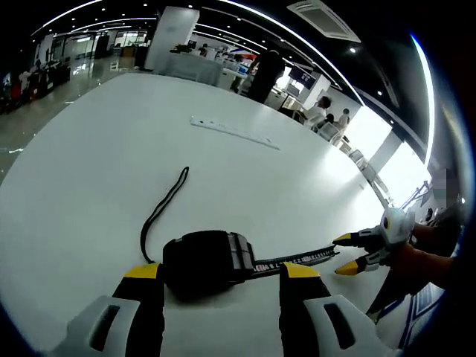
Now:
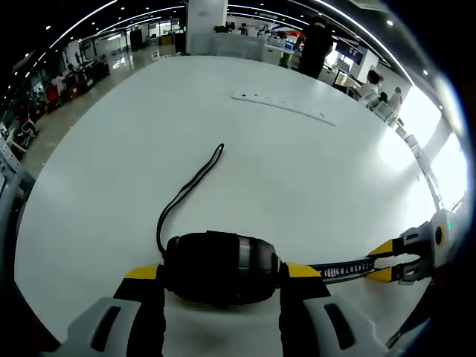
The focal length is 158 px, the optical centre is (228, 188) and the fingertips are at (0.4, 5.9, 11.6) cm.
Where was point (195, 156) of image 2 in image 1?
[159, 178]
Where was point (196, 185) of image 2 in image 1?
[169, 202]
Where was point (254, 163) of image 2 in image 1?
[215, 185]
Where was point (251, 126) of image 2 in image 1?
[209, 151]
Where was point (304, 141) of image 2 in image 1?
[254, 165]
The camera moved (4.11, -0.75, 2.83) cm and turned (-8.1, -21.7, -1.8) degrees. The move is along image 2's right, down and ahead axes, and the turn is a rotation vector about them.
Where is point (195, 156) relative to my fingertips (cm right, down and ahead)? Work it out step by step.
Same point in image 1: (159, 178)
Lens distortion: too large to triangulate
Estimated depth ≈ 22.9 cm
Right of the camera = (x - centre x) × depth / focal length = (195 - 228) × 22.9 / 158 = -4.8 cm
Down from the camera = (y - centre y) × depth / focal length = (156 - 188) × 22.9 / 158 = -4.6 cm
Offset = (right, down, depth) - fingertips = (-4.8, -4.6, 22.9) - (0.4, 5.9, 11.6) = (-5.2, -10.5, 11.3) cm
If I closed now, would that point be between the fingertips? no
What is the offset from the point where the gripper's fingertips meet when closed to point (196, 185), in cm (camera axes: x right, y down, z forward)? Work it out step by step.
Same point in image 1: (169, 202)
Lens distortion: too large to triangulate
Estimated depth ≈ 20.4 cm
Right of the camera = (x - centre x) × depth / focal length = (196 - 228) × 20.4 / 158 = -4.1 cm
Down from the camera = (y - centre y) × depth / focal length = (185 - 188) × 20.4 / 158 = -0.4 cm
Offset = (right, down, depth) - fingertips = (-4.1, -0.4, 20.4) - (0.4, 5.9, 11.6) = (-4.5, -6.3, 8.8) cm
If I closed now, would that point be between the fingertips? no
